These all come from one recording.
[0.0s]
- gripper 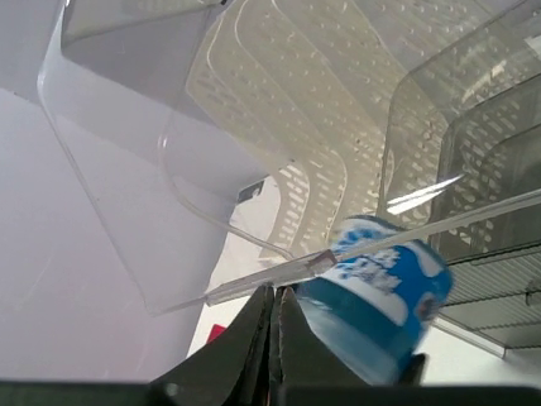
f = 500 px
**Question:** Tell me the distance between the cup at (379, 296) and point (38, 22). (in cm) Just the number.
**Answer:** 88.9

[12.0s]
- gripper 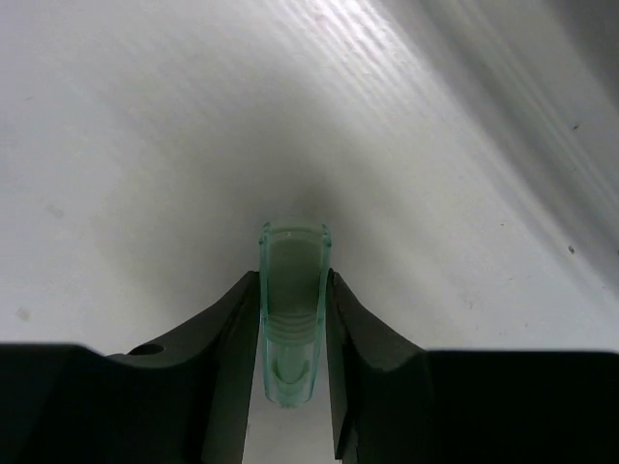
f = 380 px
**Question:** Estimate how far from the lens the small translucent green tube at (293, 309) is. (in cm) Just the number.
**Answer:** 14.0

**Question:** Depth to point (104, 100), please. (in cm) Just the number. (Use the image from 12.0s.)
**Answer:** 13.0

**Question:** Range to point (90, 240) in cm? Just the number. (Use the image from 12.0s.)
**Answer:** 14.9

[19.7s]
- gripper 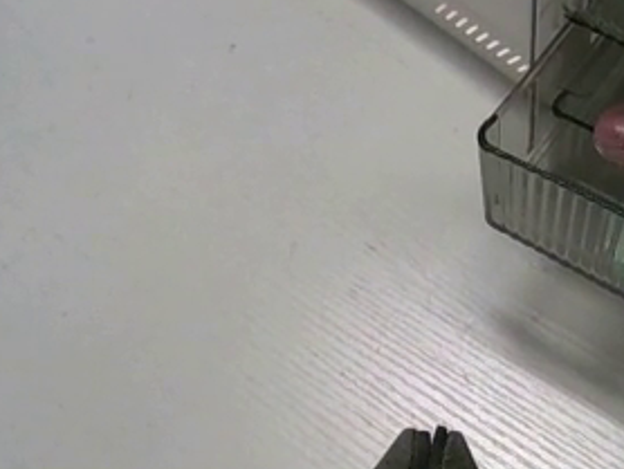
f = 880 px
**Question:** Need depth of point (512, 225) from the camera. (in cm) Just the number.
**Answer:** 29.8

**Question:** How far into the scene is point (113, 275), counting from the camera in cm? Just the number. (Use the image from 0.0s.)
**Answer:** 103.7

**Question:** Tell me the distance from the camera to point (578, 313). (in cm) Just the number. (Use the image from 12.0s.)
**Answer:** 17.0

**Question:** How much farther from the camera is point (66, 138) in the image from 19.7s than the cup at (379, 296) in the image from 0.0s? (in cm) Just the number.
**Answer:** 22.5

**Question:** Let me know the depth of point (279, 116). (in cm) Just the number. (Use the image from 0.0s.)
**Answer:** 71.5

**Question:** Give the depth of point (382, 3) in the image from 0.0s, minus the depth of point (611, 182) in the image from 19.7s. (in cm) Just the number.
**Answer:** 17.0

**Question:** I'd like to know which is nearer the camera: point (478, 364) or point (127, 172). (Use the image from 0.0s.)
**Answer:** point (478, 364)

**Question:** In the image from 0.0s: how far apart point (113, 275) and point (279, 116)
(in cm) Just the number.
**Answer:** 54.2

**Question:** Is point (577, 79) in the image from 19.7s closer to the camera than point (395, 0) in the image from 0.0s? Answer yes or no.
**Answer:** Yes.

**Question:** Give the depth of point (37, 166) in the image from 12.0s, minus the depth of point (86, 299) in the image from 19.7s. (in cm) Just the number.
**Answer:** -25.9

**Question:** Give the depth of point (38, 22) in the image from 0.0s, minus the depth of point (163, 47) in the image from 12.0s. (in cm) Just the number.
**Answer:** 77.2

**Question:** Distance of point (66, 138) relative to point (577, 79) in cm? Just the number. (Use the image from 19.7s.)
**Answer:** 24.0

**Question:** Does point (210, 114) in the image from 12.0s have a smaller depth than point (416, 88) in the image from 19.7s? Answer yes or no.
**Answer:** Yes.

